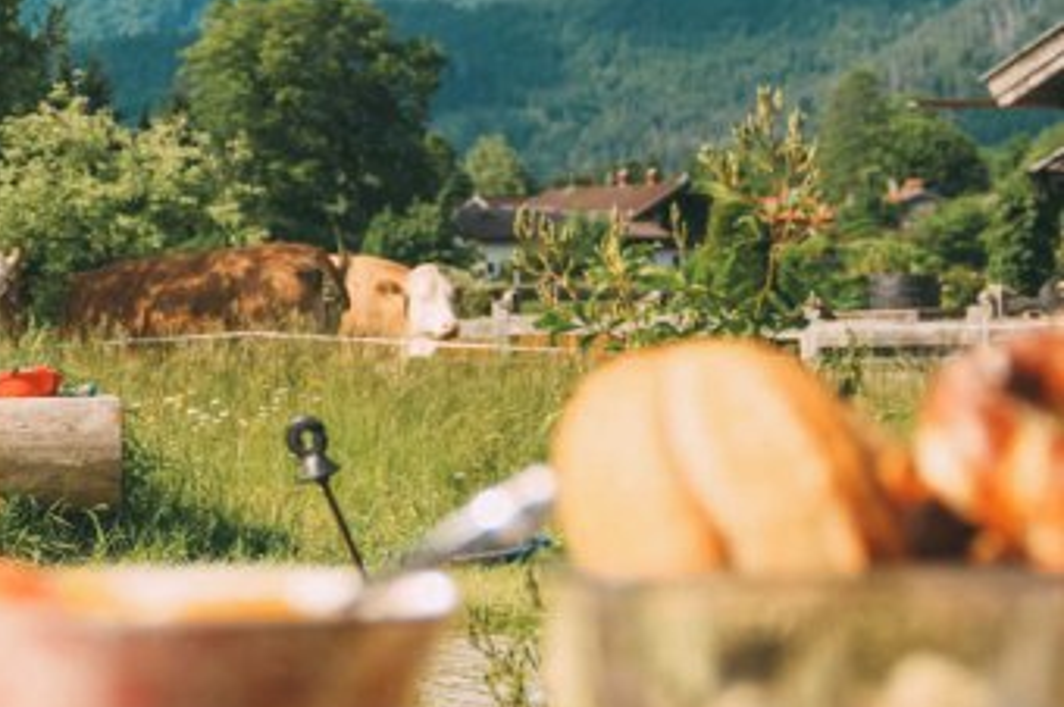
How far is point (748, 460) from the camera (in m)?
1.264
